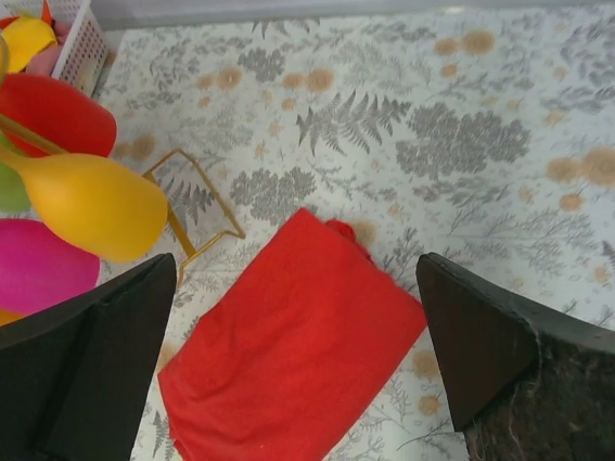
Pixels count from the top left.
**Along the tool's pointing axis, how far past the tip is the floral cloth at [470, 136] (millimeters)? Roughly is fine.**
About 317 mm

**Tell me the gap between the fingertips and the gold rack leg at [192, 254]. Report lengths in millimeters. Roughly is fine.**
About 391 mm

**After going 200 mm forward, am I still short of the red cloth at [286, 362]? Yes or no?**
No

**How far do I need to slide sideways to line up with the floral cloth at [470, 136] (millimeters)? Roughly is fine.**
Right: 209 mm

